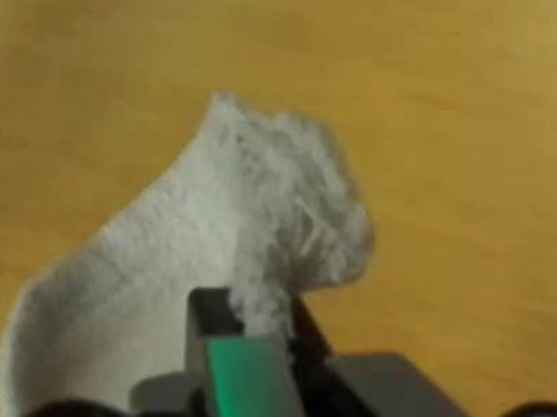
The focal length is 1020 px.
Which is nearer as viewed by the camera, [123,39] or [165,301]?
[165,301]

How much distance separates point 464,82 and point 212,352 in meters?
0.174

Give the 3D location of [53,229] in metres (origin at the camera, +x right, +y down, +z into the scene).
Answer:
(-0.069, 0.006, 0.309)

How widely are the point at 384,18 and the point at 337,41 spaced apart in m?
0.014

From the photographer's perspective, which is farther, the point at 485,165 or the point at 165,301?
the point at 485,165

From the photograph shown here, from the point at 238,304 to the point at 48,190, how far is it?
0.164 meters

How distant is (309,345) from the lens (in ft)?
0.504

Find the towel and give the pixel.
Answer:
(284,195)

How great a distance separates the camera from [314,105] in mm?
300

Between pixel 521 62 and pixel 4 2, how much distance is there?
0.153 meters

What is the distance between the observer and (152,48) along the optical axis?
30.7 cm

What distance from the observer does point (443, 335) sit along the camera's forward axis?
0.292m

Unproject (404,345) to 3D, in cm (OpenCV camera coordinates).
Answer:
(3.3, 3.7, 29.3)

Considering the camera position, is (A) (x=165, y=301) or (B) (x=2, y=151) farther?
(B) (x=2, y=151)

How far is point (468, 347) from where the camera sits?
0.954 feet

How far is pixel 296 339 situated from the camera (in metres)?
0.156

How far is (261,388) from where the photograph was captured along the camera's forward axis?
13.0 cm

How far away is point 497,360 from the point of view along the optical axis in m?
0.290
